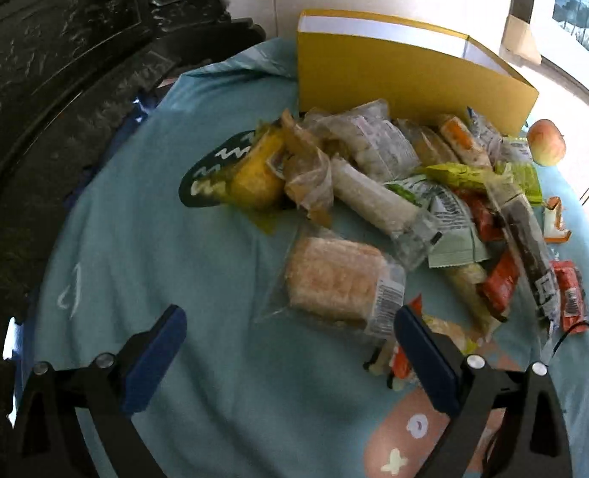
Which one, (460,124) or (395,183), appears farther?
(460,124)

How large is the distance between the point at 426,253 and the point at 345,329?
8.3cm

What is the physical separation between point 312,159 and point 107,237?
19.9 centimetres

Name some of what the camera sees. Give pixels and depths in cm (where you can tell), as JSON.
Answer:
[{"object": "clear-wrapped biscuit pack", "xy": [336, 281]}, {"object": "yellow box", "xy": [395, 76], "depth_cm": 23.0}, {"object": "apple", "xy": [547, 147]}, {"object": "light blue cloth", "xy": [162, 260], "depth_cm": 20.4}]

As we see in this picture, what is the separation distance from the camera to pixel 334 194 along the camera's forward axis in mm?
221

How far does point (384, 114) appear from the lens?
0.239 metres

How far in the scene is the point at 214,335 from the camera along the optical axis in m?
0.171

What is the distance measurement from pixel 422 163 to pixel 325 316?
173 mm

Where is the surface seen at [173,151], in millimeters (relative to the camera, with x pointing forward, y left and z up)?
(284, 148, 107)

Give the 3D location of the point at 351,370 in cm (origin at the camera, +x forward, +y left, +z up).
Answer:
(15.7, -3.8, -8.8)

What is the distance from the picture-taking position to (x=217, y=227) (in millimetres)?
222

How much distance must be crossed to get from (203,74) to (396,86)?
29.7 centimetres

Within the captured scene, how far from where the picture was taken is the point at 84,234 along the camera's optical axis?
0.186 metres

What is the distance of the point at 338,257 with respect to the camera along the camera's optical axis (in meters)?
0.165

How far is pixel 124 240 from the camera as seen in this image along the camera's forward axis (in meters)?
0.212

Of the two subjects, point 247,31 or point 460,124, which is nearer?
point 460,124

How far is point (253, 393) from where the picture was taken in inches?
5.84

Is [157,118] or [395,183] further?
[157,118]
